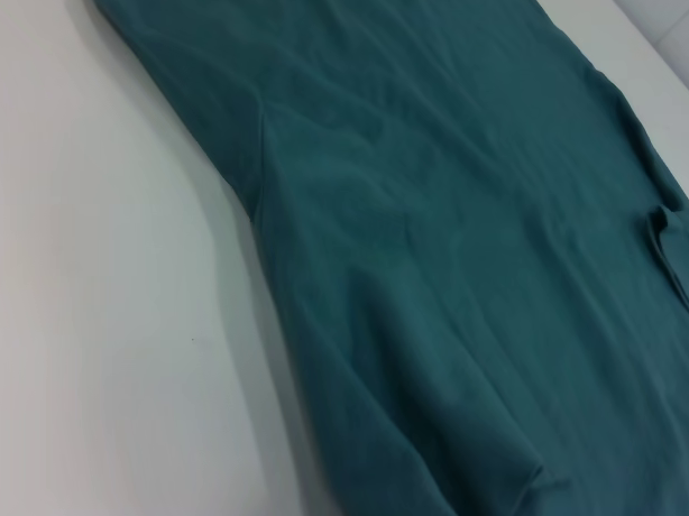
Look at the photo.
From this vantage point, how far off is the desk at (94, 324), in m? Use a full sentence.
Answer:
From where the picture was taken, the desk at (94, 324) is about 0.211 m away.
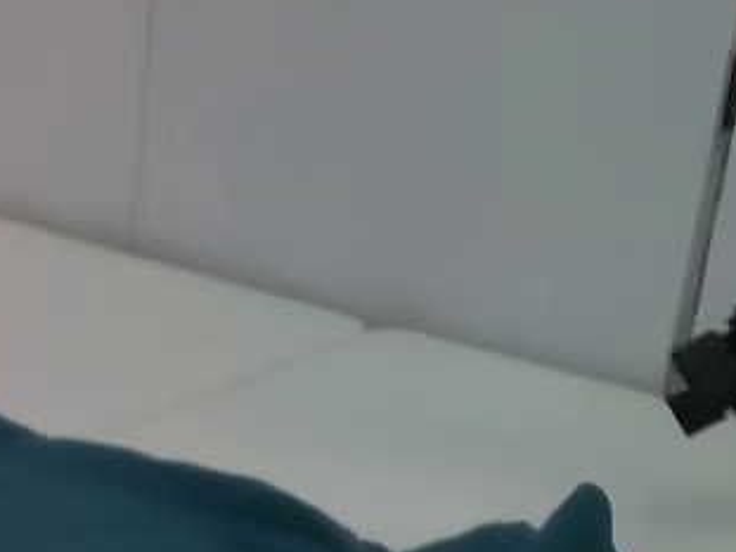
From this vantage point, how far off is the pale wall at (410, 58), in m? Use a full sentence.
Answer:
From where the picture was taken, the pale wall at (410, 58) is about 0.851 m away.
